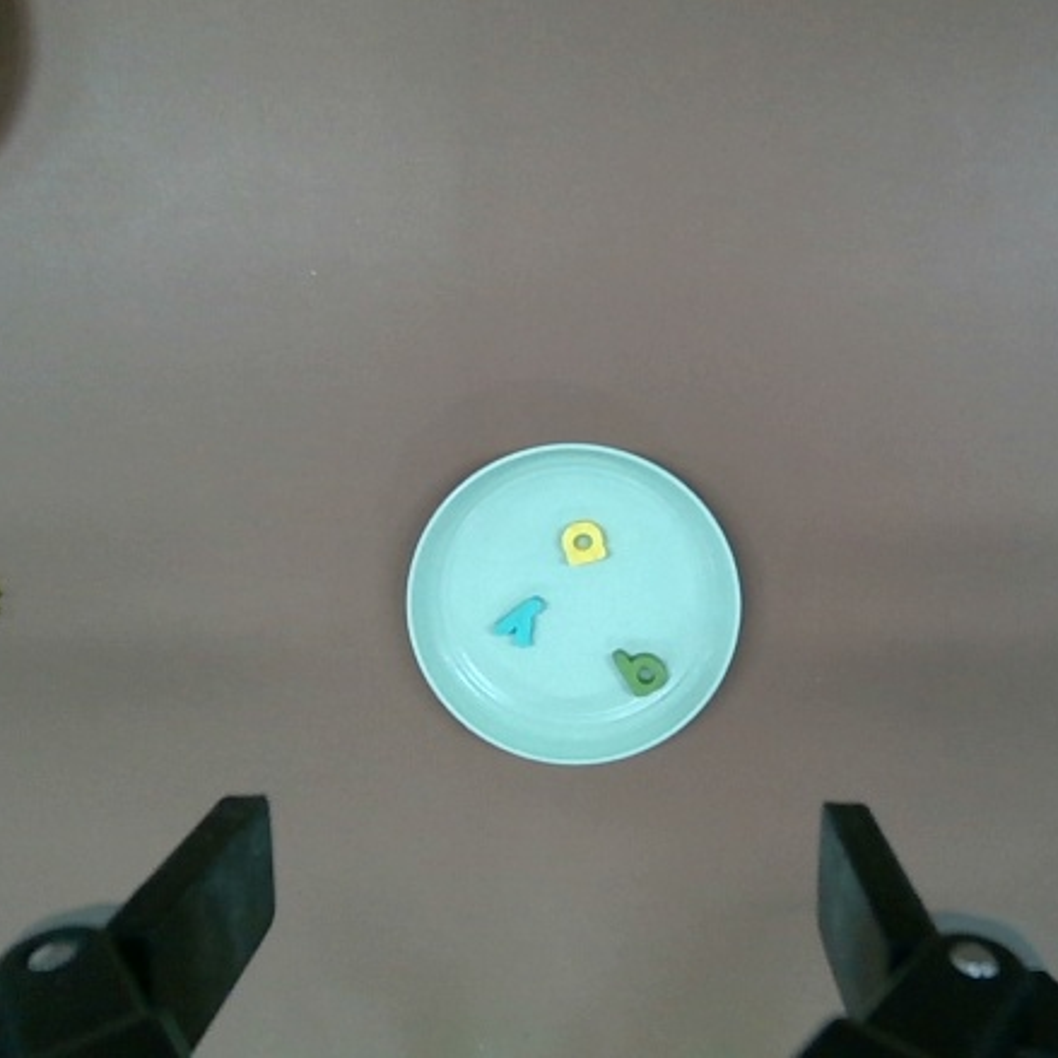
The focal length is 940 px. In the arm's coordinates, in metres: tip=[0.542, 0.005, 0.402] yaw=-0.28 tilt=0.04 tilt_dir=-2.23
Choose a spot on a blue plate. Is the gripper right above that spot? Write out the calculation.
Blue plate: at (574, 606)
Spot straight below the gripper: (600, 483)
Gap right in the picture: about -0.017 m
Gap up in the picture: about -0.077 m
Picture right, in the arm's axes = (cos(yaw), sin(yaw)) = (cos(-0.28), sin(-0.28)) = (0.961, -0.276)
Picture up, in the arm's axes = (-sin(yaw), cos(yaw)) = (0.276, 0.961)
Move = gap right * picture right + gap up * picture up = -0.017 * (0.961, -0.276) + (-0.077) * (0.276, 0.961) = (-0.038, -0.069) m
New position = tip + move = (0.542, 0.005) + (-0.038, -0.069) = (0.504, -0.064) m
Length of the move = sqrt((-0.038)^2 + (-0.069)^2) = 0.079 m
Lined up (within 0.02 m)? 0.079 >= 0.02, so no
